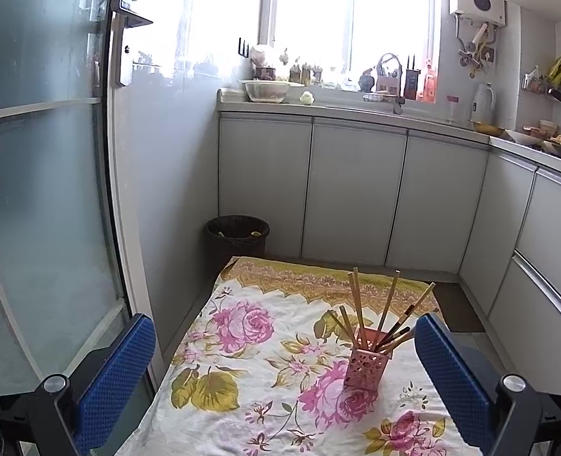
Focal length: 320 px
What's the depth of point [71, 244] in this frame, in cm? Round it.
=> 40 centimetres
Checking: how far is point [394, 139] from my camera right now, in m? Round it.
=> 1.23 metres
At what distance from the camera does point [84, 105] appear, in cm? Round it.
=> 38 centimetres
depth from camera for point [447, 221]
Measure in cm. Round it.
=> 132 centimetres
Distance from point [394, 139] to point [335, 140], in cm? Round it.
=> 25 centimetres
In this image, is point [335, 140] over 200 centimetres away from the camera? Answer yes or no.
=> no
